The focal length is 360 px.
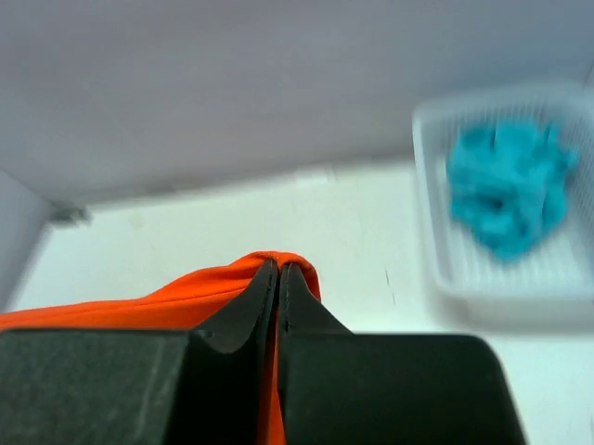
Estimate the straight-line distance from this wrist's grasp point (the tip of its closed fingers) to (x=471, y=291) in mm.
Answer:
389

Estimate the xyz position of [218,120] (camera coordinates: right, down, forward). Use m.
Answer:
(-0.148, -0.201, 0.680)

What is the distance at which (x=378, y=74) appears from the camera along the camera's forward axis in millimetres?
576

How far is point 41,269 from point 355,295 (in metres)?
0.743

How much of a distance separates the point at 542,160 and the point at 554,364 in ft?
0.964

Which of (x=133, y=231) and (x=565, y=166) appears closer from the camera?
(x=565, y=166)

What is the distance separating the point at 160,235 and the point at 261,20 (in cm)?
48.7

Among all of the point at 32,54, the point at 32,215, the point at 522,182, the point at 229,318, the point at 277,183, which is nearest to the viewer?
the point at 229,318

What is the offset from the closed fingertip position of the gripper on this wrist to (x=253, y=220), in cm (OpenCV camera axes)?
(-8.2, -3.3, 59.4)

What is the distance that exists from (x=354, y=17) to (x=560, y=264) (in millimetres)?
465

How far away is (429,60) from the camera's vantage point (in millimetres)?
549

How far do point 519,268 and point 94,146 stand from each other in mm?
829

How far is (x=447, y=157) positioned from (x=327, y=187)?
0.759 feet

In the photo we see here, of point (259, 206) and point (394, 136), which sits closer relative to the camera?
point (394, 136)

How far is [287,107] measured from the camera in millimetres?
641

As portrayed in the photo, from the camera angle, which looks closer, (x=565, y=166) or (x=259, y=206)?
(x=565, y=166)

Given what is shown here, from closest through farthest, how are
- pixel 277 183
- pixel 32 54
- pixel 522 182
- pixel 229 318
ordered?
pixel 229 318, pixel 522 182, pixel 32 54, pixel 277 183

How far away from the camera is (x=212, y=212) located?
0.788 metres

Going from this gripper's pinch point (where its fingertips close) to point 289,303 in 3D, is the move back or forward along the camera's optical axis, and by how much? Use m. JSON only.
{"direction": "back", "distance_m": 0.054}

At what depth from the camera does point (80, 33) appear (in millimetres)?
553

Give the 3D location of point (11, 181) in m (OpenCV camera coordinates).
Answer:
(-0.697, -0.114, 0.876)

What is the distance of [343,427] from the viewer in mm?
29

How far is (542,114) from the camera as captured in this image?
574 mm

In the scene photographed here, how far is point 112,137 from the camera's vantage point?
2.419 feet

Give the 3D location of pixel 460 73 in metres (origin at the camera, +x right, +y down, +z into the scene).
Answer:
(0.255, -0.241, 0.562)

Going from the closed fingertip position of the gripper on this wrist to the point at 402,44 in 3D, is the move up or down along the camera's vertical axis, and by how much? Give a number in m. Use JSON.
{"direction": "up", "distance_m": 0.287}

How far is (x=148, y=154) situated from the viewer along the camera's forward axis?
2.534 feet
